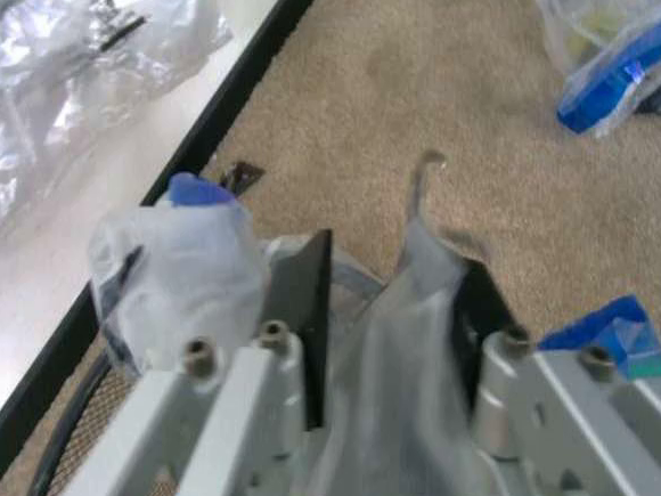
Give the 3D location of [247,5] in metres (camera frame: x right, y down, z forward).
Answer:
(-0.113, -0.250, 0.515)

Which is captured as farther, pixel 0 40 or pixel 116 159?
pixel 116 159

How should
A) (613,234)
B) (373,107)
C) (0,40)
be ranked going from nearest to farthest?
1. (0,40)
2. (613,234)
3. (373,107)

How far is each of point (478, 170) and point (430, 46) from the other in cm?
17.5

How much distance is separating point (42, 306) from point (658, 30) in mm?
704

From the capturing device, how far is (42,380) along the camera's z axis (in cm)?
45.6

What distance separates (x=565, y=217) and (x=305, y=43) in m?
0.417

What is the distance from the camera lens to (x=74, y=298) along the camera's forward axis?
456 mm

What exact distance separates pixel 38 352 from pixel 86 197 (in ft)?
0.507

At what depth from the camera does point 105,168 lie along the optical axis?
0.431 meters

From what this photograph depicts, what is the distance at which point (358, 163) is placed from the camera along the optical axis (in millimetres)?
517

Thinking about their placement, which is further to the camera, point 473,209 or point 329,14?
point 329,14

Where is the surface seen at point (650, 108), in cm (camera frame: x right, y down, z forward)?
(39.6, -12.9, 44.4)

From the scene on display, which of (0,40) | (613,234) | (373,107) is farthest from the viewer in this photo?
(373,107)

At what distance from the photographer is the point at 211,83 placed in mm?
512

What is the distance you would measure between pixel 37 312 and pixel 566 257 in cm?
61.0

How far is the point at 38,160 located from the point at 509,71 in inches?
21.40

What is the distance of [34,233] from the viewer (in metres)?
0.389

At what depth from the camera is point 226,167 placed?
1.787ft

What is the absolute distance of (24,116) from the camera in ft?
0.898

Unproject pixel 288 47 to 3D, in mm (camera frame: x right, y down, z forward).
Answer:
(-65, -239, 593)

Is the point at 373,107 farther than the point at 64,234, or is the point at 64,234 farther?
the point at 373,107

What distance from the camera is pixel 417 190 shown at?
486 mm
